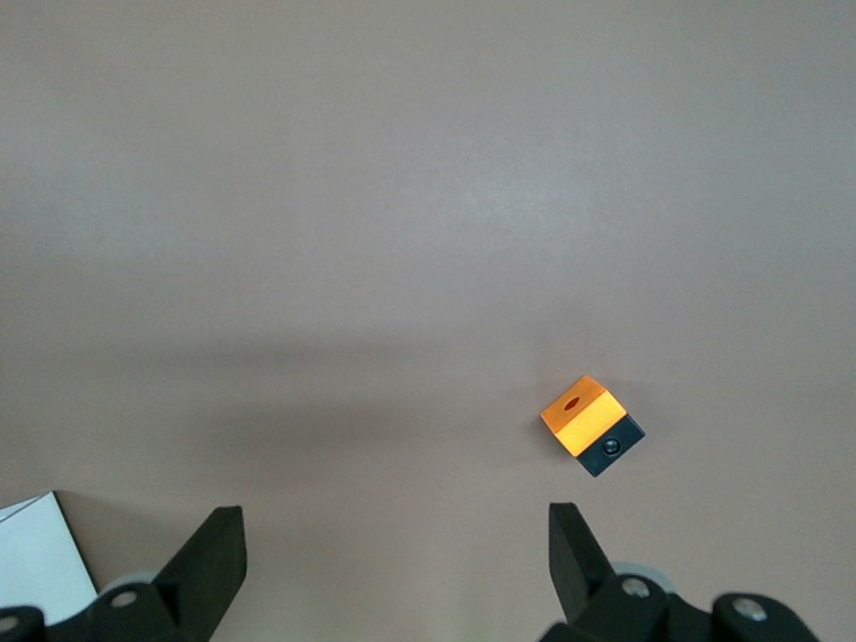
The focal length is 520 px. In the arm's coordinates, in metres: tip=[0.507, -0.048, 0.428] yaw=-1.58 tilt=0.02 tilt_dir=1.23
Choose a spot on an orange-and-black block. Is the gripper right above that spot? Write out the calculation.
Orange-and-black block: at (590, 425)
Where the gripper would land: (425, 333)
Gap right in the image ≈ 0.171 m
Gap up in the image ≈ -0.089 m
Image right, in the arm's axes = (cos(yaw), sin(yaw)) = (cos(-1.58), sin(-1.58)) = (-0.009, -1.000)
Image up, in the arm's axes = (-sin(yaw), cos(yaw)) = (1.000, -0.009)
Move = gap right · image right + gap up · image up = 0.171 · (-0.009, -1.000) + (-0.089) · (1.000, -0.009) = (-0.091, -0.170) m
New position = tip + move = (0.507, -0.048) + (-0.091, -0.170) = (0.416, -0.218) m
Length of the move = √((-0.091)² + (-0.170)²) = 0.193 m
Lined up (within 0.02 m)? 0.193 ≥ 0.02, so no
